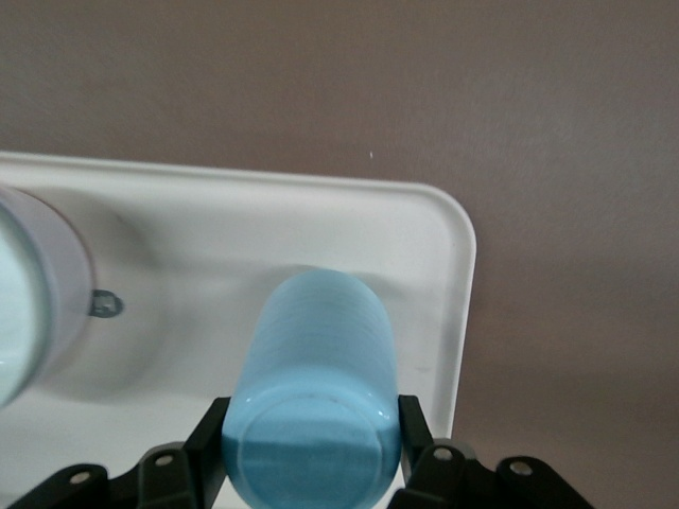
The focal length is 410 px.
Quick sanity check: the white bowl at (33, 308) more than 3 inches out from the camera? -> Yes
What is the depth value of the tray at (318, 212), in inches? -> 8.5 inches
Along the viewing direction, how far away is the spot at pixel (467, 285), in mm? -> 221 millimeters
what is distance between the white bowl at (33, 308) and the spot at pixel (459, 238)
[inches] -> 7.8 inches
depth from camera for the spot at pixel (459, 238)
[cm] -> 21.7 centimeters
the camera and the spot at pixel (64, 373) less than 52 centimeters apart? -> Yes
